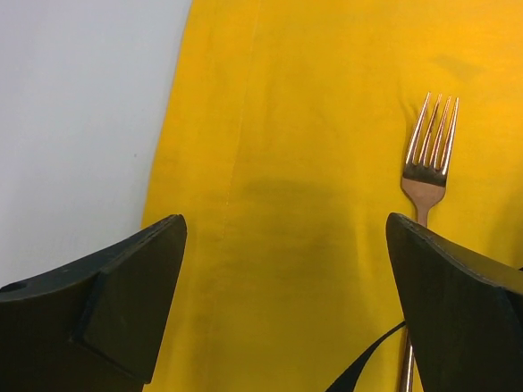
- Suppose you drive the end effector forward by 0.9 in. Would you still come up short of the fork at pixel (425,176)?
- yes
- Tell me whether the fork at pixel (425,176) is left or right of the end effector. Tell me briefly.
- Going by the photo, right.
